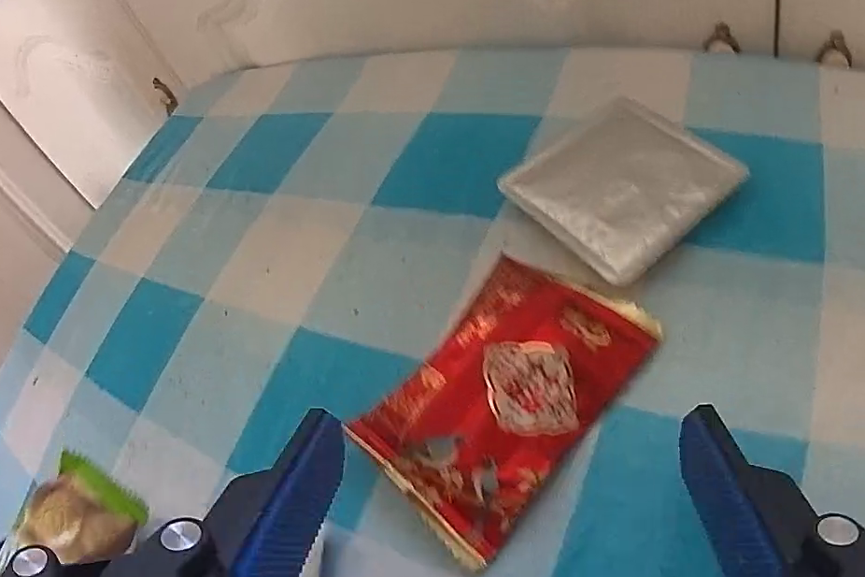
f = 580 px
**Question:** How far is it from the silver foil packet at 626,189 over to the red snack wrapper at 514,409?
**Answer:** 8.2cm

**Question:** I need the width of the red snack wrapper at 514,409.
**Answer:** 4.4cm

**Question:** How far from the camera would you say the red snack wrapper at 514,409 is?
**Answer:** 14.5cm

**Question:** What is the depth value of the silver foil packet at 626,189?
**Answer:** 18.5cm

